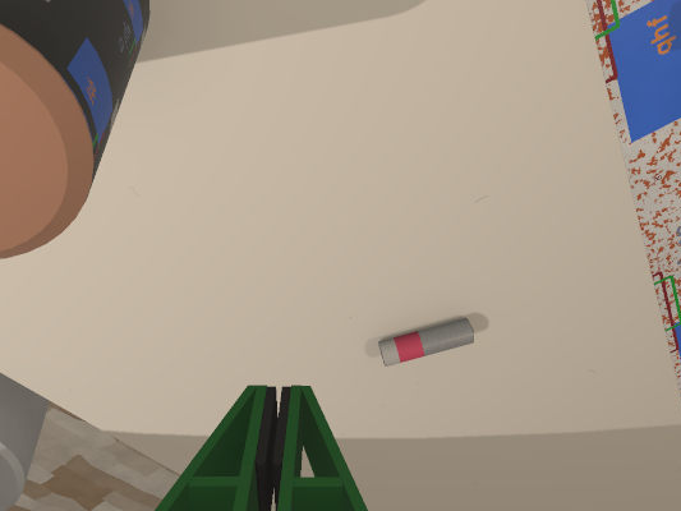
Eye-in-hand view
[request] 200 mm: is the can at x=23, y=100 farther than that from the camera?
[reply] No.
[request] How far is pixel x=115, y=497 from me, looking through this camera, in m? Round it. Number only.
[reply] 1.78
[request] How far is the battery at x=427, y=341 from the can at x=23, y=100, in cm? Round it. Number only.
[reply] 25
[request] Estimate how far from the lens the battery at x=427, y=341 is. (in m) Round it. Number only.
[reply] 0.33
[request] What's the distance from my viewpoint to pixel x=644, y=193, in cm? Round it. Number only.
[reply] 31
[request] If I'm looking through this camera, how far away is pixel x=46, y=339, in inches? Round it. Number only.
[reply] 12
